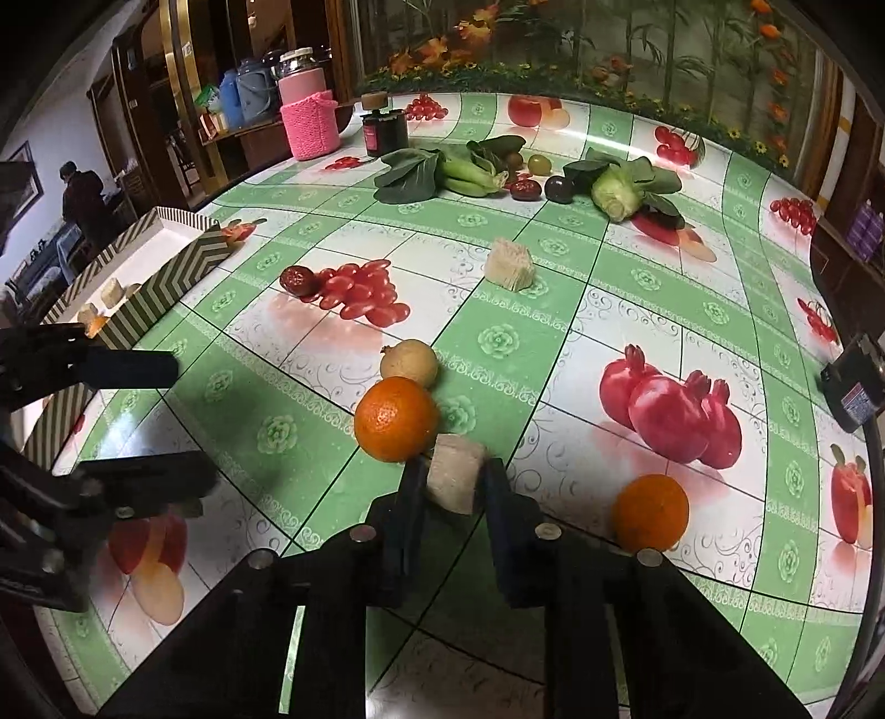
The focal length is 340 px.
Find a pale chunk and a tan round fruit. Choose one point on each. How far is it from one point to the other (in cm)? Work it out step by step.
Pale chunk: pixel (456, 478), depth ≈ 10.7 cm
Tan round fruit: pixel (410, 363), depth ≈ 13.6 cm
Gap in the image plane ≈ 4.3 cm
Depth gap = 13.6 - 10.7 = 2.9 cm
Straight-line distance = √(gap in the image plane² + depth gap²) = √(4.3² + 2.9²) = 5.2 cm
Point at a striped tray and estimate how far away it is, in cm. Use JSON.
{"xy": [171, 276], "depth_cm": 19.6}
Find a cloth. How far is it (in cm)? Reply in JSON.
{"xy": [552, 354], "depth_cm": 16.3}
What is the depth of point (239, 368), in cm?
16.6
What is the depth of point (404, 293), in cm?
19.2
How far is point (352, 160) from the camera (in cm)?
36.5
